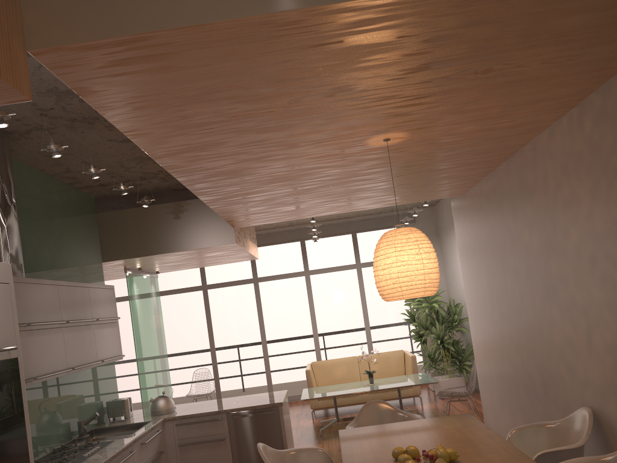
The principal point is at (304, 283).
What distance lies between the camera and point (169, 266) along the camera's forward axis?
24.6 feet

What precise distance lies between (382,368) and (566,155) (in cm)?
604

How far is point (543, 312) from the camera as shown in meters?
4.19

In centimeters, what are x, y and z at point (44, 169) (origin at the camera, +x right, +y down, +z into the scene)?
(-241, -106, 494)

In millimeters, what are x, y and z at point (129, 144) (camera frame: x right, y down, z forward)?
(-1516, -1199, 4616)

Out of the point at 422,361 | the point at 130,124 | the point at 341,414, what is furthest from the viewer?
the point at 422,361

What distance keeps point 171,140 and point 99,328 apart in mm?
2587

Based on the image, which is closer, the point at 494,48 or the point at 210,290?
the point at 494,48

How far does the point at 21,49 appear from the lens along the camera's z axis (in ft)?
5.84

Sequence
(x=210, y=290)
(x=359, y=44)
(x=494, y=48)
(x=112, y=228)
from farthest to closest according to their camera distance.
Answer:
(x=210, y=290), (x=112, y=228), (x=494, y=48), (x=359, y=44)

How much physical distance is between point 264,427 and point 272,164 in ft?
9.07

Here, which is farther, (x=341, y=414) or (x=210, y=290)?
(x=210, y=290)

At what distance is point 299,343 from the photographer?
34.1ft

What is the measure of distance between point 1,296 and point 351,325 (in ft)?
26.0

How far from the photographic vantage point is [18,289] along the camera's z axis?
365cm

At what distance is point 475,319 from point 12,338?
4779 millimetres

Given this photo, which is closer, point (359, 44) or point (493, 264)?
point (359, 44)

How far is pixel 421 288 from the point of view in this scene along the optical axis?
10.5 ft

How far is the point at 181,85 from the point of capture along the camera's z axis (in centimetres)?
223

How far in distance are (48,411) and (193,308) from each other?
5989mm

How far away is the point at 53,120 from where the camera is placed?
153 inches

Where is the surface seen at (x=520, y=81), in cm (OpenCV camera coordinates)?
(111, -103, 272)

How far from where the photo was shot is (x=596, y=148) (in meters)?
3.10
